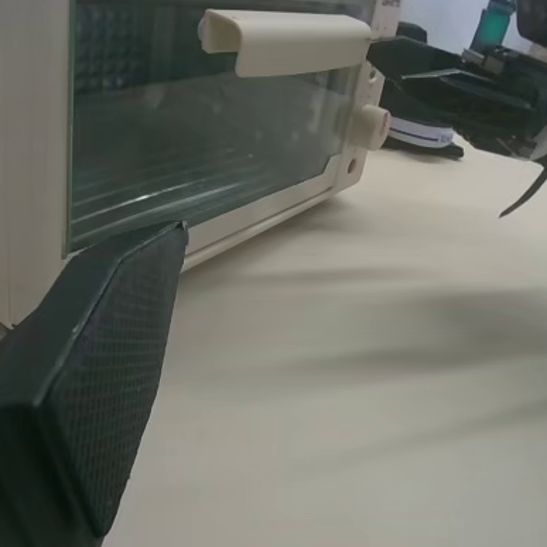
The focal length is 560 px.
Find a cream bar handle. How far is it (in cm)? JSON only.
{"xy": [276, 44], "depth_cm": 26.8}
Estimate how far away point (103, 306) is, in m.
0.067
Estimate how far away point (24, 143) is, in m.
0.207
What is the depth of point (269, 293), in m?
0.342
